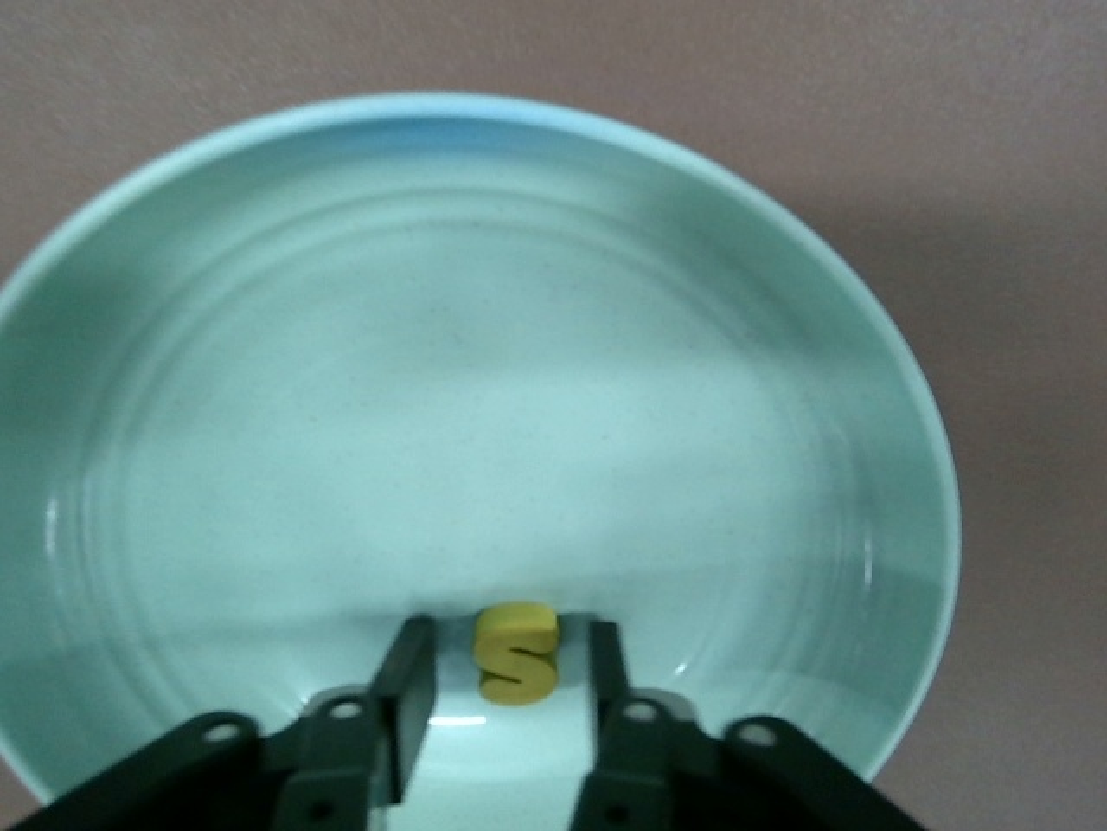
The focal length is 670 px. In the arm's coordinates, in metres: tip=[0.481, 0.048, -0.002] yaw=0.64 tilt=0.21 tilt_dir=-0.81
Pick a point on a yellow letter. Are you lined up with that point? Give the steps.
Yellow letter: at (516, 636)
Where the gripper would land: (513, 662)
Gap right in the picture ≈ 0.001 m
Gap up in the picture ≈ 0.014 m
Picture right, in the arm's axes = (cos(yaw), sin(yaw)) = (cos(0.64), sin(0.64)) = (0.802, 0.597)
Picture up, in the arm's axes = (-sin(yaw), cos(yaw)) = (-0.597, 0.802)
Move = gap right · picture right + gap up · picture up = 0.001 · (0.802, 0.597) + 0.014 · (-0.597, 0.802) = (-0.008, 0.012) m
Target = tip + move = (0.481, 0.048) + (-0.008, 0.012) = (0.473, 0.060) m
Length of the move = √((-0.008)² + 0.012²) = 0.014 m
Lined up (within 0.02 m)? 0.014 < 0.02, so yes
